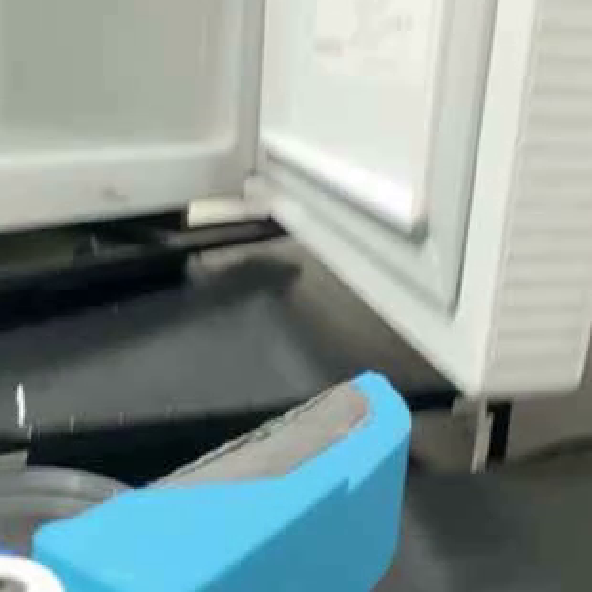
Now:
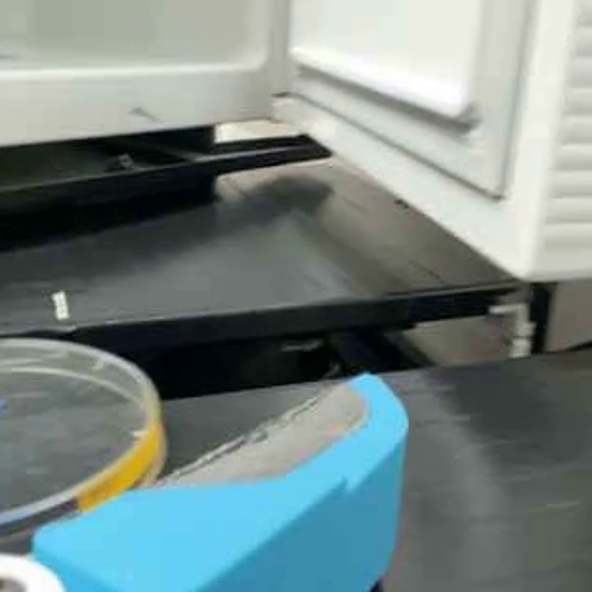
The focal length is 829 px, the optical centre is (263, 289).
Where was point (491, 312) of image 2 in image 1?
[454, 411]
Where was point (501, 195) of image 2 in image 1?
[454, 307]
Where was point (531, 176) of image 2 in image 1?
[483, 294]
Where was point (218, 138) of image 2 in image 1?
[189, 214]
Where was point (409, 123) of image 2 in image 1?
[370, 223]
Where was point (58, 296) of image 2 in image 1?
[19, 393]
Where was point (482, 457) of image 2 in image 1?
[434, 582]
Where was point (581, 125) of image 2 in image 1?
[528, 248]
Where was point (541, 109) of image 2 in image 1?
[490, 231]
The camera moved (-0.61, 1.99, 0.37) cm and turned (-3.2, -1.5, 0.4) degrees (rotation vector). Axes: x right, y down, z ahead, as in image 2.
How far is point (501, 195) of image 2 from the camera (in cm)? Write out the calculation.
Match in image 1: (454, 307)
Lens distortion: small
Corrected for the turn = (454, 307) rotated by (3.2, 1.5, -0.4) degrees = (477, 259)
Shift in y = 259 - 195 = 64 px
Pixels from centre = 259 - 289 = -30 px
Depth = (focal length * move down - pixels from centre * move ahead) / shift = (829 * 1.99 - (-30) * 0.37) / 64 = (1649.71 - (-11.1)) / 64 = 1660.81 / 64 = 26.0 cm
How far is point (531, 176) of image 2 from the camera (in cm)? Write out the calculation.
Match in image 1: (483, 294)
Lens distortion: small
Corrected for the turn = (483, 294) rotated by (3.2, 1.5, -0.4) degrees = (507, 246)
Shift in y = 246 - 176 = 70 px
Pixels from centre = 246 - 289 = -43 px
Depth = (focal length * move down - pixels from centre * move ahead) / shift = (829 * 1.99 - (-43) * 0.37) / 70 = (1649.71 - (-15.91)) / 70 = 1665.62 / 70 = 23.8 cm
